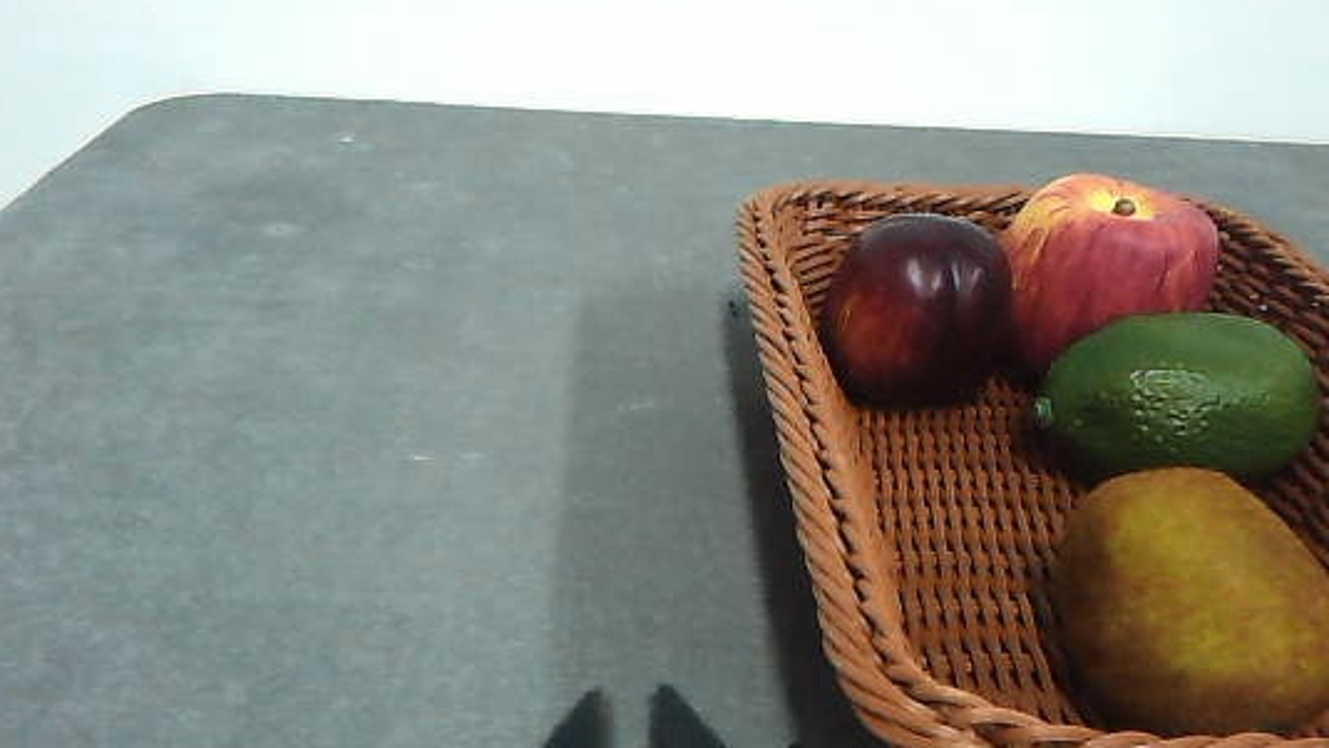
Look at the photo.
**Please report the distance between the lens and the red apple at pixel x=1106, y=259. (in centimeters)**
36.5 cm.

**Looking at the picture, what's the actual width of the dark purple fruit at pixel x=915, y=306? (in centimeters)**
6.1 cm.

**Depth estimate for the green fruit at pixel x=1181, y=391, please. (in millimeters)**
326 mm.

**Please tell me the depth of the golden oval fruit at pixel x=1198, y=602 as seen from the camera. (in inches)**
10.0 in.

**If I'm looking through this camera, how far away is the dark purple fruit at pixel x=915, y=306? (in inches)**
14.3 in.

